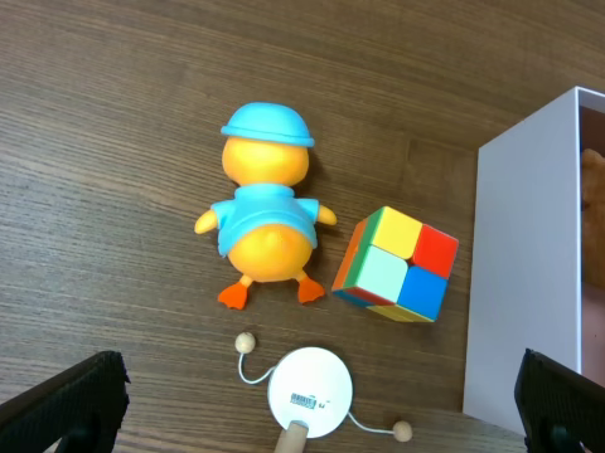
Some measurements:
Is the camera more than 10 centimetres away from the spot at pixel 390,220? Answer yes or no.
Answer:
yes
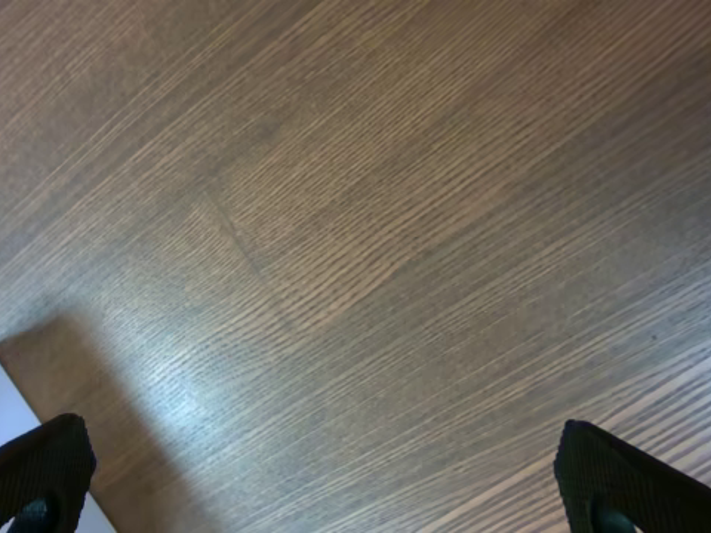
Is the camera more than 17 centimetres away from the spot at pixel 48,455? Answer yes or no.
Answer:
no
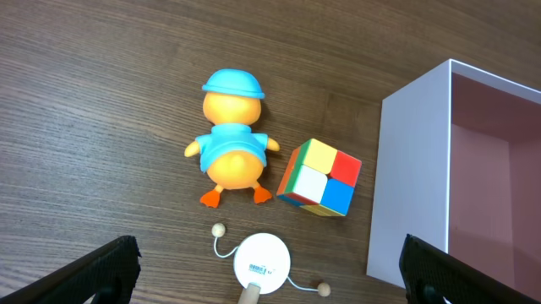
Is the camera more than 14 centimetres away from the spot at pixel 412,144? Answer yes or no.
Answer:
yes
